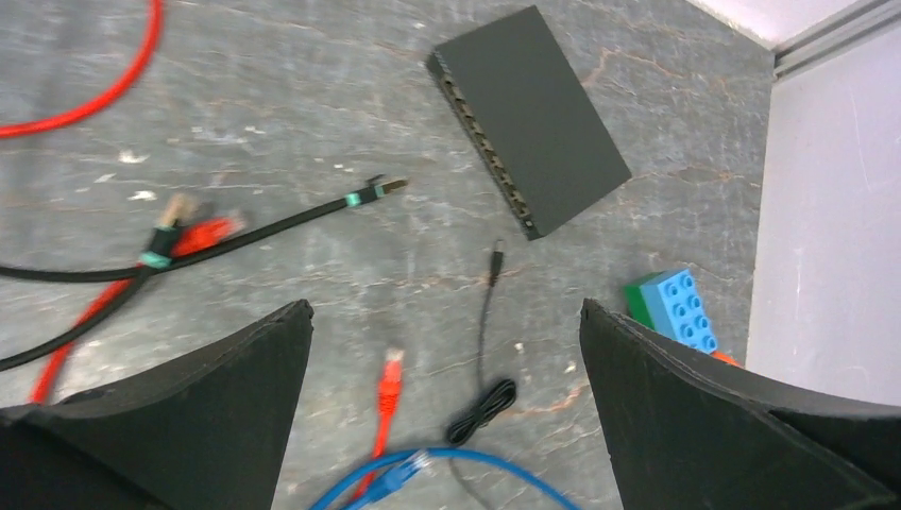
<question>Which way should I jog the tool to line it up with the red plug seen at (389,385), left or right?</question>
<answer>Confirmed: left.</answer>
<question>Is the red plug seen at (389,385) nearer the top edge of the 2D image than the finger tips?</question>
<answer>No.</answer>
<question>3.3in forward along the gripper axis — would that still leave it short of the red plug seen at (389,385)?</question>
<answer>no</answer>
